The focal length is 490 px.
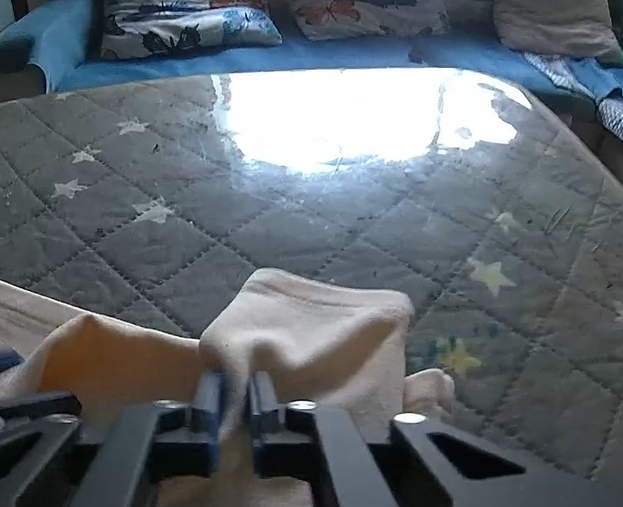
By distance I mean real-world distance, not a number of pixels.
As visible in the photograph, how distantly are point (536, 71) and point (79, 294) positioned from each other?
1687 millimetres

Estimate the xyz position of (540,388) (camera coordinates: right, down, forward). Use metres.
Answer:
(0.106, 0.059, 0.198)

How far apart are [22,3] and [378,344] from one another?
2.259 m

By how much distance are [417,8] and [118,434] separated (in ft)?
6.222

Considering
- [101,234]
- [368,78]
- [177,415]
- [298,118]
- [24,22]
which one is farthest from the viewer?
[24,22]

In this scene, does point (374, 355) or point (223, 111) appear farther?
point (223, 111)

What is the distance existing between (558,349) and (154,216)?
23.5 centimetres

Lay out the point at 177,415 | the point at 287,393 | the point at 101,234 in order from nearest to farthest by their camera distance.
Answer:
the point at 177,415
the point at 287,393
the point at 101,234

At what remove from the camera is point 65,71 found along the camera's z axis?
4.164 ft

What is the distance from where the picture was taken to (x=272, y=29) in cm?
150.6

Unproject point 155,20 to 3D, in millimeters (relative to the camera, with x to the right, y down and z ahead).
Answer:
(-502, -793, 1448)

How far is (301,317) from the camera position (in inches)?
6.89

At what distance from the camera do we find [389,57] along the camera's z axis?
58.02 inches

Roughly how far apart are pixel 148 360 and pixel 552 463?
0.538ft

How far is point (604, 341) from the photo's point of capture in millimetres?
218

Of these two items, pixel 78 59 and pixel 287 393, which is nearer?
pixel 287 393

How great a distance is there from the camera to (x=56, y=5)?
54.31 inches

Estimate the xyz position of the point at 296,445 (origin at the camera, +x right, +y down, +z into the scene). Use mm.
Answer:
(-2, 38, 92)

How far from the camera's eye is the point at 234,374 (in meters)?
0.141

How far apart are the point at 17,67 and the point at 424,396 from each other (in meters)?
1.328

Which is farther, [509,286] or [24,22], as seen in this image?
[24,22]

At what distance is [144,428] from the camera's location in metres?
0.081

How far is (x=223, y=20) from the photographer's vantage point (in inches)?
57.66
